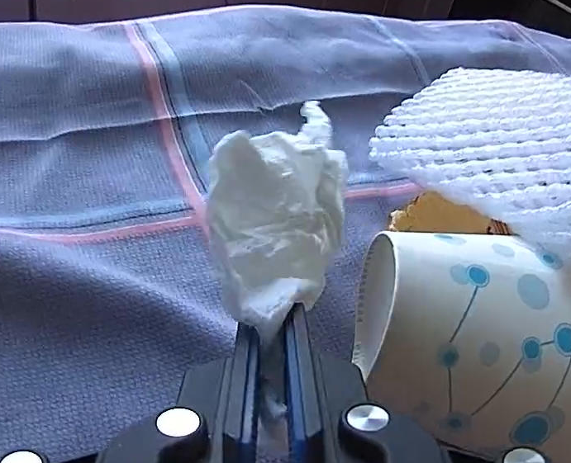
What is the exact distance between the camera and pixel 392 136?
199 mm

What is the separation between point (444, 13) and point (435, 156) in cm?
149.4

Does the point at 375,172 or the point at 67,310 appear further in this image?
the point at 375,172

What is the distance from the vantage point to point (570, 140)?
0.469 feet

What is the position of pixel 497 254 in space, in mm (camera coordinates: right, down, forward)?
(54, 7, 122)

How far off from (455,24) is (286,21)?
0.518 feet

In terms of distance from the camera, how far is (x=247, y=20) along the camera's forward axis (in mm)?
269

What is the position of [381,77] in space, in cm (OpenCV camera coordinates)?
(5.4, -8.5, 27.1)

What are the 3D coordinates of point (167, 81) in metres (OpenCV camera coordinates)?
(-0.054, -0.068, 0.221)

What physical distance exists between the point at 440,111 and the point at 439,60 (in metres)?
0.13

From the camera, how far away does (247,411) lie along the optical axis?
87 millimetres

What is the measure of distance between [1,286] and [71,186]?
0.183 feet

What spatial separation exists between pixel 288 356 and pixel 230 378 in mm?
12

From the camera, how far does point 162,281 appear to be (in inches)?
6.31

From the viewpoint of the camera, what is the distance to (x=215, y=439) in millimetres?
80

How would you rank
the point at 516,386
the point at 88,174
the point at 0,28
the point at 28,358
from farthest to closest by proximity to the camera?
the point at 0,28 → the point at 88,174 → the point at 28,358 → the point at 516,386

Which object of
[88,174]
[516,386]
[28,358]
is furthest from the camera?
[88,174]

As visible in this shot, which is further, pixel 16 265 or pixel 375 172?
pixel 375 172

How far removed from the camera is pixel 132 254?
16.4 centimetres

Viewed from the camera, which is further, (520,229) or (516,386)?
(520,229)

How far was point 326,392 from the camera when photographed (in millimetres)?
90

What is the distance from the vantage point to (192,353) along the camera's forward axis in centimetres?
14.1
